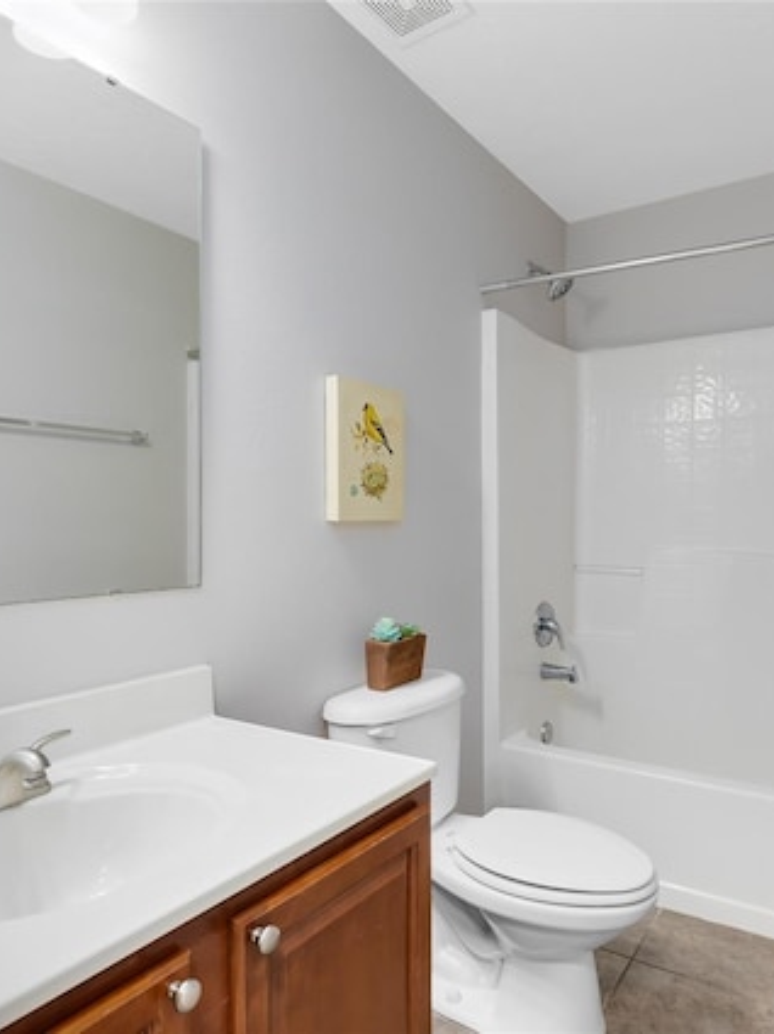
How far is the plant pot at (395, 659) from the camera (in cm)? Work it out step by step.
Edge pixels: (365, 662), (424, 662)
Real span ~ 14.8 cm
Span in the image = 424 - 365 = 59 px
Focal length ~ 710 px
Depth = focal length * real span / span in the image = 710 * 14.8 / 59 = 178.1 cm
